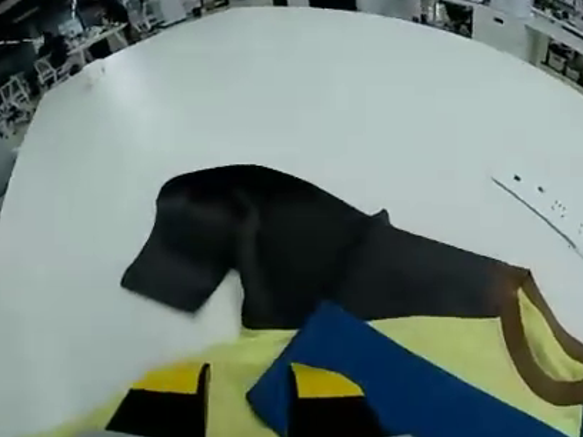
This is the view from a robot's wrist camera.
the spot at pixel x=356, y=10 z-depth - 1.950 m.
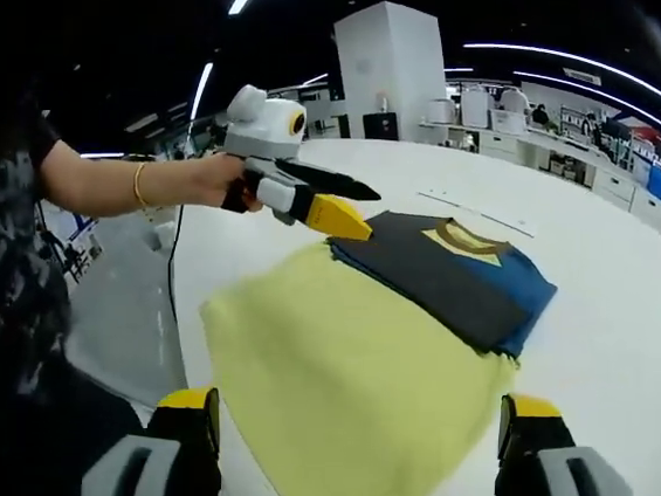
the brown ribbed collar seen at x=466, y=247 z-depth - 0.340 m.
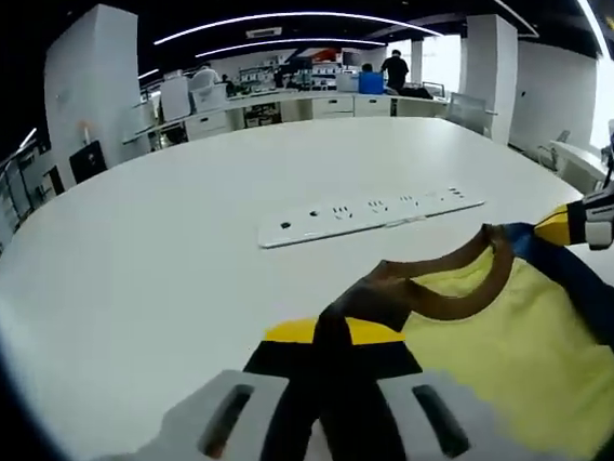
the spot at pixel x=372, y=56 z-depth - 5.020 m.
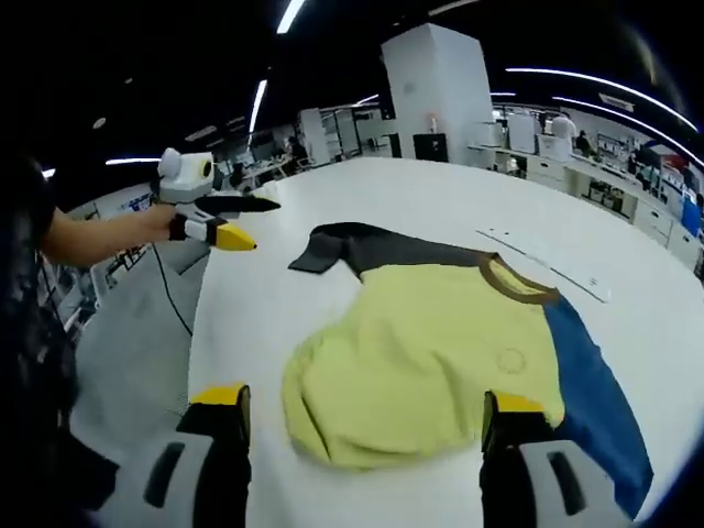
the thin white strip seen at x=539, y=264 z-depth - 0.306 m.
